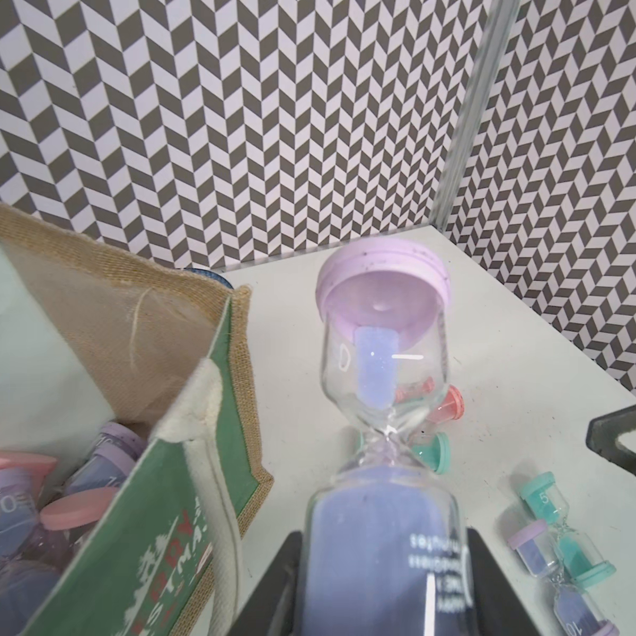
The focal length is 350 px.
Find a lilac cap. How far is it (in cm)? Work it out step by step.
Position in the image: (539, 526)
Opposite edges: (508, 545), (546, 522)
Size in pixels = √((546 − 508)² + (545 − 522)²) = 44 px
Real size ≈ 4.5 cm
Distance from the camera = focal length × real size / size in pixels = 350 × 4.5 / 44 = 35.8 cm
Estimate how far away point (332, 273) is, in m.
0.109
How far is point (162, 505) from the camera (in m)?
0.158
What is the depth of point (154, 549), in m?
0.163
